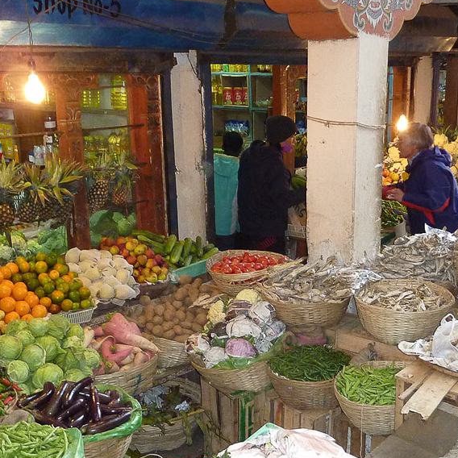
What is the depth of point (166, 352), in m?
5.387
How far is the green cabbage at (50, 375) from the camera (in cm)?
437.1
